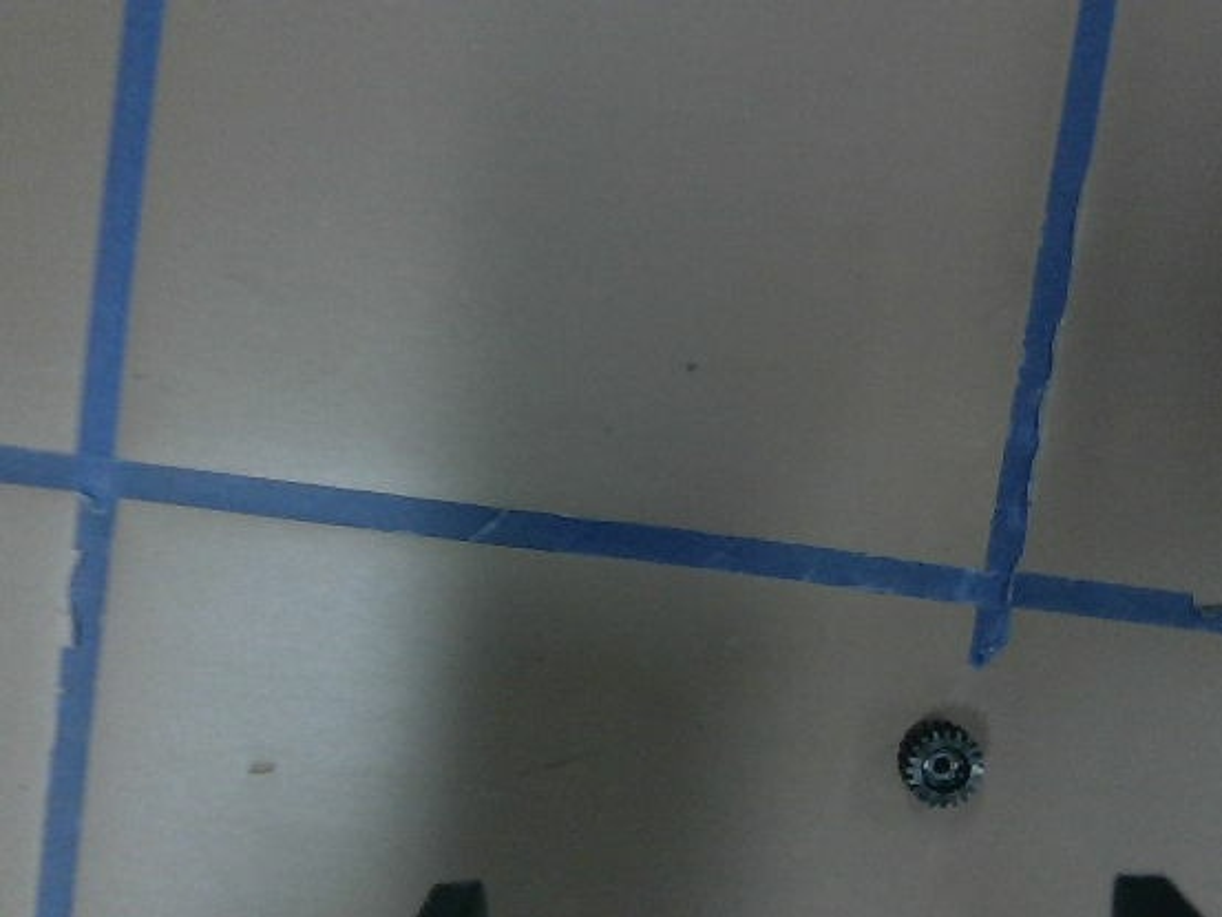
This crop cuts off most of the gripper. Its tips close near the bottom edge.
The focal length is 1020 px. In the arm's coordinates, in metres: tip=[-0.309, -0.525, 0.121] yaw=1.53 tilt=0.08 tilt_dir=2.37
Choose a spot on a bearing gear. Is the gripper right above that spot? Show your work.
Bearing gear: at (940, 756)
Spot straight below the gripper: (739, 718)
Error right in the image ≈ 0.055 m
Error up in the image ≈ -0.012 m
Image right, in the arm's axes = (cos(yaw), sin(yaw)) = (cos(1.53), sin(1.53)) = (0.041, 0.999)
Image up, in the arm's axes = (-sin(yaw), cos(yaw)) = (-0.999, 0.041)
Move = error right · image right + error up · image up = 0.055 · (0.041, 0.999) + (-0.012) · (-0.999, 0.041) = (0.014, 0.054) m
Goal = tip + move = (-0.309, -0.525) + (0.014, 0.054) = (-0.295, -0.471) m
Distance to move = √(0.014² + 0.054²) = 0.056 m
Lined up (within 0.02 m)? 0.056 ≥ 0.02, so no
